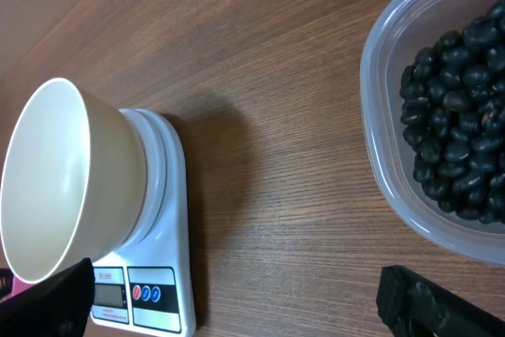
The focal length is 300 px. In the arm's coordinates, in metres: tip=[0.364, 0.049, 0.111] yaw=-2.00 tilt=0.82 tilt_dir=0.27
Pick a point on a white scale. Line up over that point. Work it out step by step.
White scale: pixel (143, 304)
Where the gripper would land: (349, 248)
Error right in the image ≈ -0.183 m
Error up in the image ≈ -0.061 m
Image right, in the arm's axes = (cos(yaw), sin(yaw)) = (cos(-2.00), sin(-2.00)) = (-0.416, -0.909)
Image up, in the arm's axes = (-sin(yaw), cos(yaw)) = (0.909, -0.416)
Move = error right × image right + error up × image up = -0.183 × (-0.416, -0.909) + (-0.061) × (0.909, -0.416) = (0.021, 0.192) m
Target = tip + move = (0.364, 0.049) + (0.021, 0.192) = (0.385, 0.241) m
Length of the move = √(0.021² + 0.192²) = 0.193 m
Lined up to begin with (within 0.02 m)? 0.193 ≥ 0.02, so no
